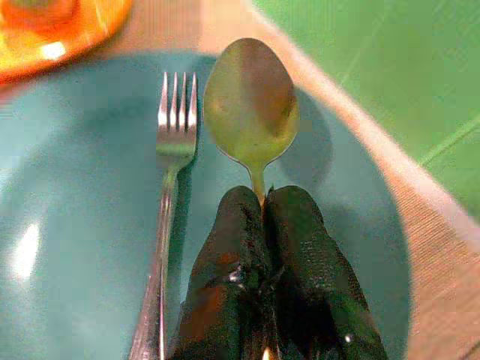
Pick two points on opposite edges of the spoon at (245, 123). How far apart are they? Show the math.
Real size ≈ 4.3 cm
Endpoints: (216, 146), (294, 87)
Apparent size = √((294 − 216)² + (146 − 87)²) = 98 px
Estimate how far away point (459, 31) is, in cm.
13.5
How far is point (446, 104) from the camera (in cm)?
15.4
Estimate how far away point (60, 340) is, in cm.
12.7
